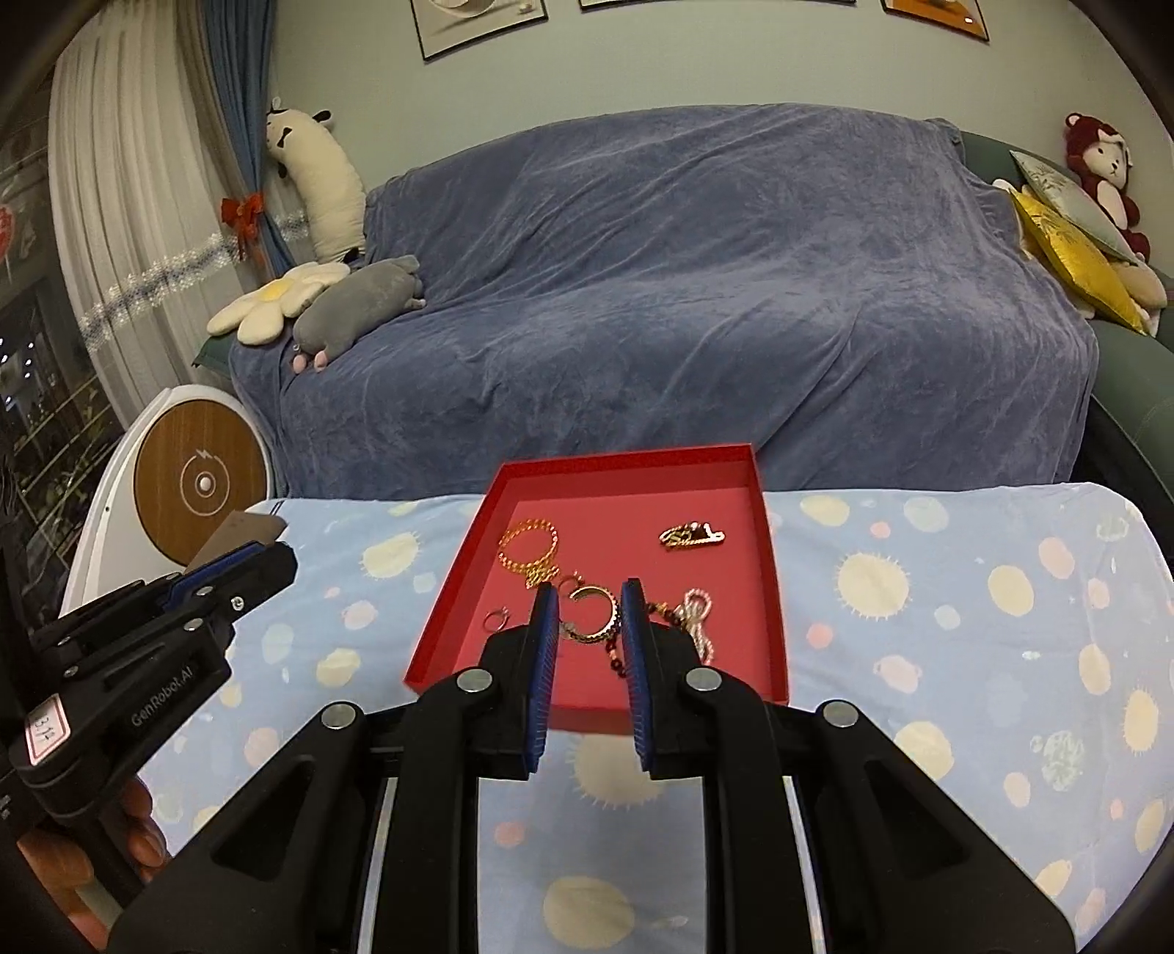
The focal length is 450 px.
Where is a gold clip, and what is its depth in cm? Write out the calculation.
Position in the image: (690, 534)
Endpoints: (659, 538), (722, 531)
Size in pixels = sqrt((722 - 659)^2 + (538 - 531)^2) = 63 px
Real size ≈ 5.3 cm
Depth = focal length * real size / size in pixels = 450 * 5.3 / 63 = 37.9 cm
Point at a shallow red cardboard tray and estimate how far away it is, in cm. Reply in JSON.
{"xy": [609, 505], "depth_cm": 43.1}
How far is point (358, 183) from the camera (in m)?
1.361
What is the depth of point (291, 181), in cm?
132.5
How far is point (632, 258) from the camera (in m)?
1.018
